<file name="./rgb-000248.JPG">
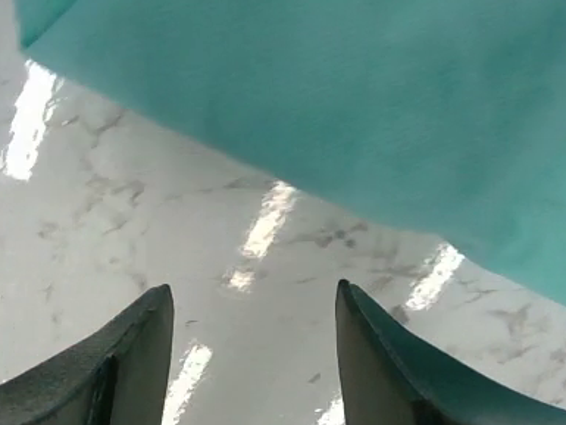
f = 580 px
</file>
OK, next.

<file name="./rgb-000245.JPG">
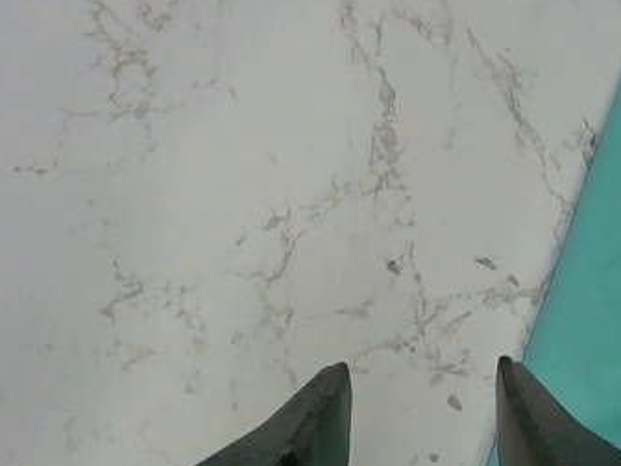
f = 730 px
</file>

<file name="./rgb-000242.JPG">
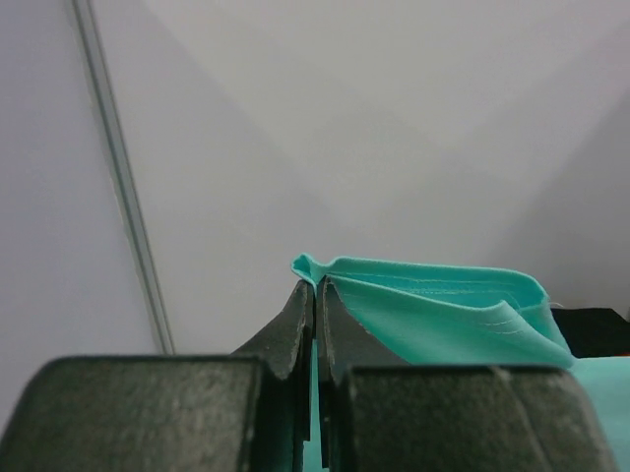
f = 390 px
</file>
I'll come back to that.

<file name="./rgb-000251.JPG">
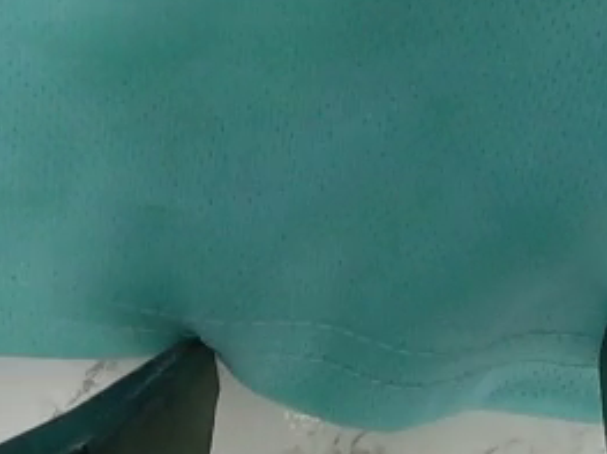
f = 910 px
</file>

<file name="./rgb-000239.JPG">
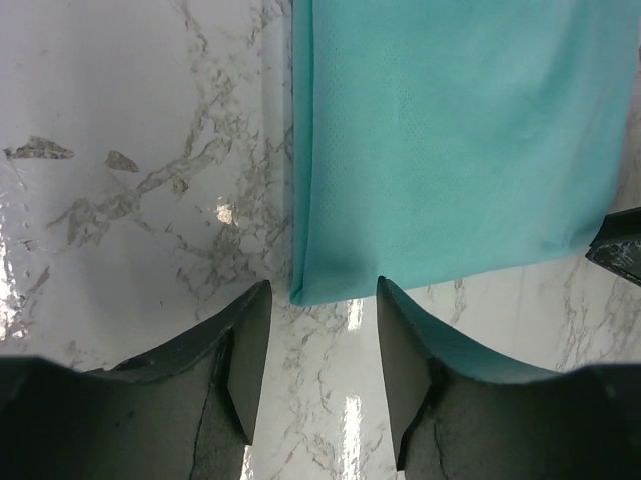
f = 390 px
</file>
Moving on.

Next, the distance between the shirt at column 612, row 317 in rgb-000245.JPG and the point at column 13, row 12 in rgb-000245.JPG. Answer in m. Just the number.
0.390
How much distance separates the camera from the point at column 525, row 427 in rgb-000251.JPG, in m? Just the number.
0.159
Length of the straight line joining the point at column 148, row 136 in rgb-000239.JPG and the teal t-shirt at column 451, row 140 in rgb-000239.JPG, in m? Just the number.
0.118
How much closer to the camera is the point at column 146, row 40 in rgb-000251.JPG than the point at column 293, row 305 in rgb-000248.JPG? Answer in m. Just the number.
0.069
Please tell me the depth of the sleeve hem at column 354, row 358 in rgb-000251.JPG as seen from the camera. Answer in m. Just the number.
0.150
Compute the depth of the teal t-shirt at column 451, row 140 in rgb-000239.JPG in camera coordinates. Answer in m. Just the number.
0.166
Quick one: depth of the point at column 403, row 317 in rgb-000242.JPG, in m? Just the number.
0.159
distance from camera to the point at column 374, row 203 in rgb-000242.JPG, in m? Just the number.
0.814
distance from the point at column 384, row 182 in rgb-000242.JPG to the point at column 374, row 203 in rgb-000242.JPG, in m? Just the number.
0.048
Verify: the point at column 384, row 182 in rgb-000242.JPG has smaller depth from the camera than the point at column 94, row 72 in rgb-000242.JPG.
No
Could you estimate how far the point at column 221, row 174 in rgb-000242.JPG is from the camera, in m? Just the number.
0.756
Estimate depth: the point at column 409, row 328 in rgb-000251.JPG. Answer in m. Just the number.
0.147
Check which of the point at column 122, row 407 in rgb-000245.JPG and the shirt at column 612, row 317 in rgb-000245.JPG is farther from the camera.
shirt at column 612, row 317 in rgb-000245.JPG
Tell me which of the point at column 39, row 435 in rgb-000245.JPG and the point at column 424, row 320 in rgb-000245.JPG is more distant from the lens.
point at column 424, row 320 in rgb-000245.JPG
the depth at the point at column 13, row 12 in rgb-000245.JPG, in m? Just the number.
0.423
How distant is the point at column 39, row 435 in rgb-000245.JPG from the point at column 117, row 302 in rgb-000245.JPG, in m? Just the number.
0.071
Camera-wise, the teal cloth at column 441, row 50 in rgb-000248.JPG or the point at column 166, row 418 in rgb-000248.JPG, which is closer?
teal cloth at column 441, row 50 in rgb-000248.JPG
